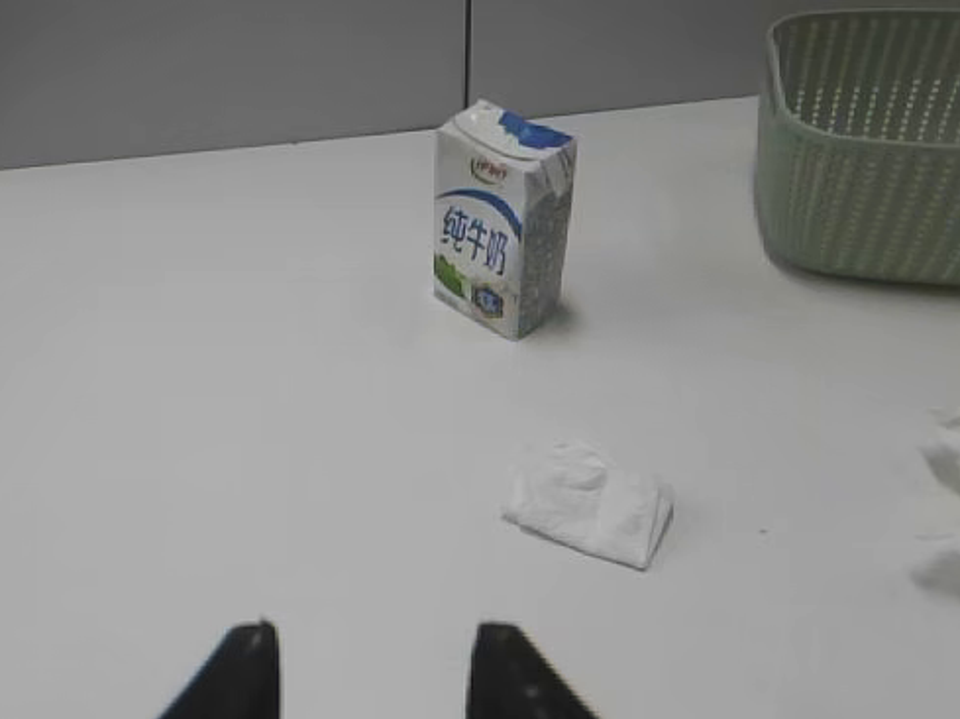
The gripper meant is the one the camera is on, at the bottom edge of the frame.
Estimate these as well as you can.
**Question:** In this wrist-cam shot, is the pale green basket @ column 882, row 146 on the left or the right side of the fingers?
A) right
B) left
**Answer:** A) right

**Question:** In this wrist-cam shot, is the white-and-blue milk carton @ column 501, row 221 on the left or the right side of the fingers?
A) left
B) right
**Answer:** B) right

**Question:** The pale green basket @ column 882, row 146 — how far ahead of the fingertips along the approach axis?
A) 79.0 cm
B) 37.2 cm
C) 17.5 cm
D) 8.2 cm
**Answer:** B) 37.2 cm

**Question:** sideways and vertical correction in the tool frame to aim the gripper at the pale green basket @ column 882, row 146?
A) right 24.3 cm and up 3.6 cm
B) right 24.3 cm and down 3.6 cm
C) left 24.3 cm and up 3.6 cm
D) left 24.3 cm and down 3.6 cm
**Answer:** A) right 24.3 cm and up 3.6 cm

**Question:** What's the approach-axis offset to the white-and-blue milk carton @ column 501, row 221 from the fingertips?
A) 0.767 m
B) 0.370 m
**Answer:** B) 0.370 m

